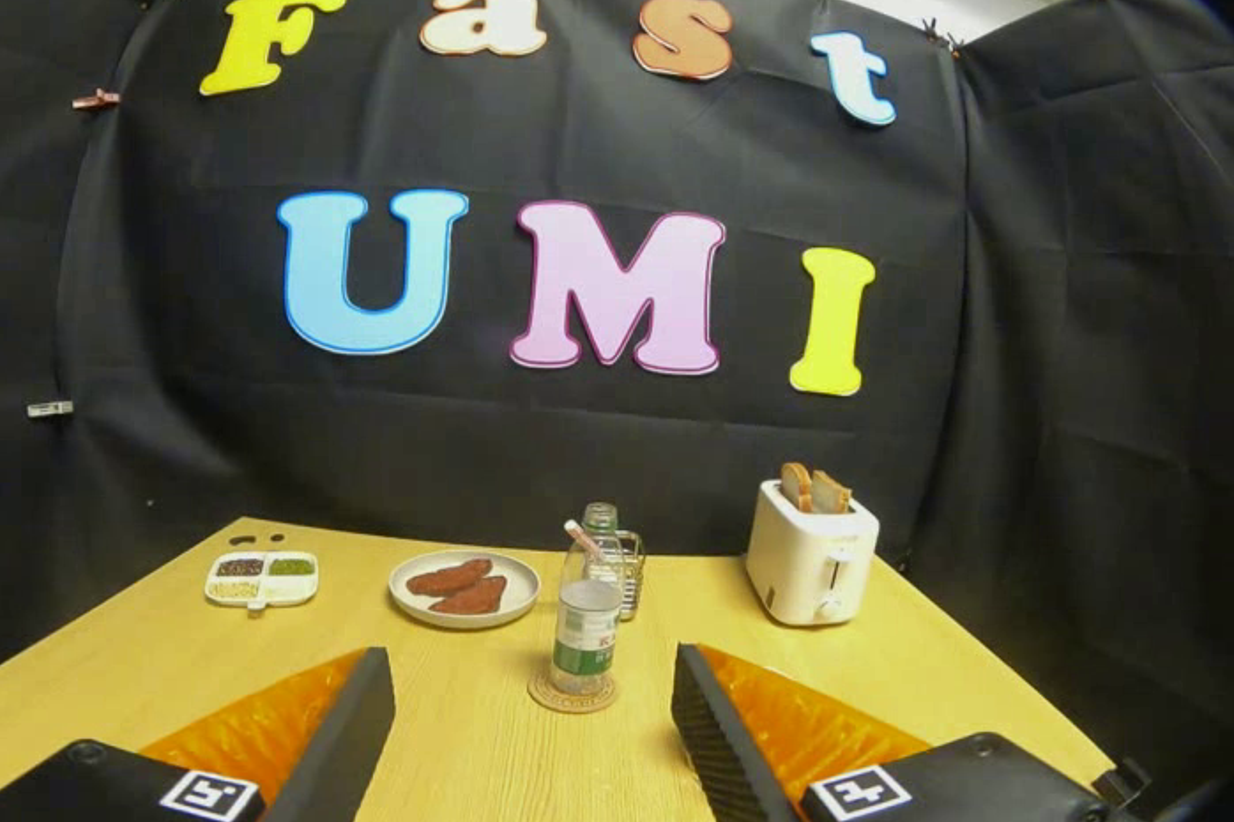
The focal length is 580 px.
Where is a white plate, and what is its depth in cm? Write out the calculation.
Position in the image: (425, 563)
Edges: (389, 589), (538, 589)
Apparent span = 538 − 389 = 149 px
True span ≈ 19.7 cm
Depth = focal length × true span / apparent span = 580 × 19.7 / 149 = 76.7 cm
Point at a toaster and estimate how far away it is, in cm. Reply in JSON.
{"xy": [808, 554], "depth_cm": 62.1}
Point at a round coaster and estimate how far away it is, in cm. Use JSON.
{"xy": [550, 695], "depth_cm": 49.6}
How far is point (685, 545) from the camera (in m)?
0.961
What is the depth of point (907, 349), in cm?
95.0
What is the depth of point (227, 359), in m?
0.864
